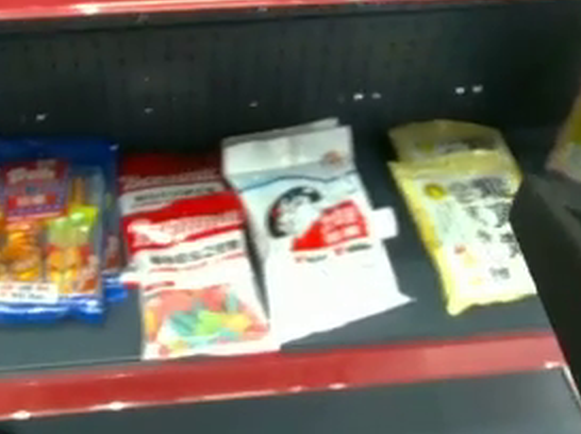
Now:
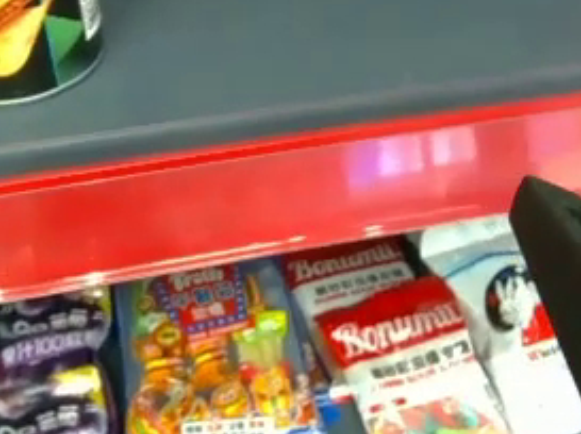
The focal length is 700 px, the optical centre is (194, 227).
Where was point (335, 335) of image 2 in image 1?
[130, 227]
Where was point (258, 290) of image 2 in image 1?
[82, 190]
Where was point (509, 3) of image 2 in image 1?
out of view
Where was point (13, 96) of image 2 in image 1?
out of view
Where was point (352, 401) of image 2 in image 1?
[137, 284]
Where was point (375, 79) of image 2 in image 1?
out of view
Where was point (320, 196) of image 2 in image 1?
out of view
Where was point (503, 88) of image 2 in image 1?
out of view
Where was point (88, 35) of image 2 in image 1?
out of view
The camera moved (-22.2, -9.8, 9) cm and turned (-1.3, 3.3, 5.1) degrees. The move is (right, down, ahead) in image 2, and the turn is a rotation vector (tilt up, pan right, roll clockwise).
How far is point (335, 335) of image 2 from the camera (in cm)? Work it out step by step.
Same point in image 1: (130, 227)
Lens distortion: small
Without the rotation = (130, 227) rotated by (1.3, -3.3, -5.1) degrees = (89, 219)
Shift in x = 89 - 335 = -246 px
Pixels from centre = 89 - 194 = -105 px
Depth = (focal length * move right - pixels from centre * move ahead) / shift = (700 * (-22.2) - (-105) * 9) / (-246) = (-15540 - (-945)) / (-246) = -14595 / (-246) = 59.3 cm
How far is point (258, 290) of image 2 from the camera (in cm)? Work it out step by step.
Same point in image 1: (82, 190)
Lens distortion: small
Without the rotation = (82, 190) rotated by (1.3, -3.3, -5.1) degrees = (36, 186)
Shift in x = 36 - 258 = -222 px
Pixels from centre = 36 - 194 = -158 px
Depth = (focal length * move right - pixels from centre * move ahead) / shift = (700 * (-22.2) - (-158) * 9) / (-222) = (-15540 - (-1422)) / (-222) = -14118 / (-222) = 63.6 cm
